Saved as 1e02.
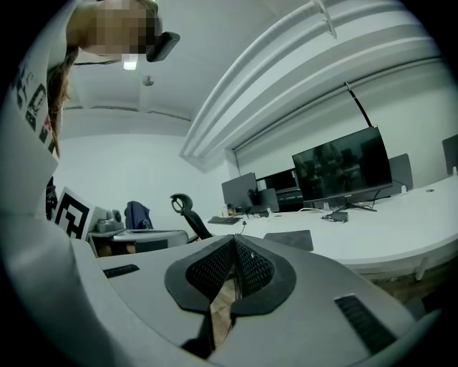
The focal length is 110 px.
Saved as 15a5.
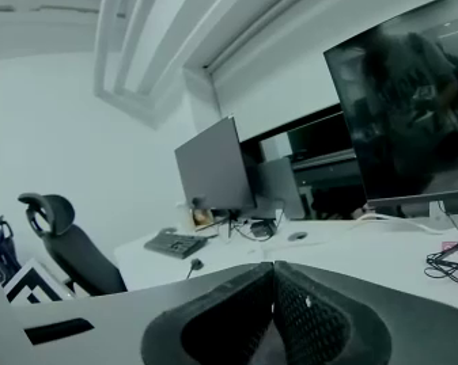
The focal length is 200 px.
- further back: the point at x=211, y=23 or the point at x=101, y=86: The point at x=101, y=86.
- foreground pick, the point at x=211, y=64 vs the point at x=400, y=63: The point at x=400, y=63.
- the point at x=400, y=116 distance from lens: 0.28 m.
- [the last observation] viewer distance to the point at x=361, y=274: 0.33 m.
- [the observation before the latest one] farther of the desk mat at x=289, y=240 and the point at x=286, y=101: The point at x=286, y=101.
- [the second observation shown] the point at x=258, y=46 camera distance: 0.97 m.
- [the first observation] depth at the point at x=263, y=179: 1.48 m.
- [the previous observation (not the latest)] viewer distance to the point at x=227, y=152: 1.71 m.
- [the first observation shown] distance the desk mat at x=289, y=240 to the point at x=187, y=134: 1.71 m.
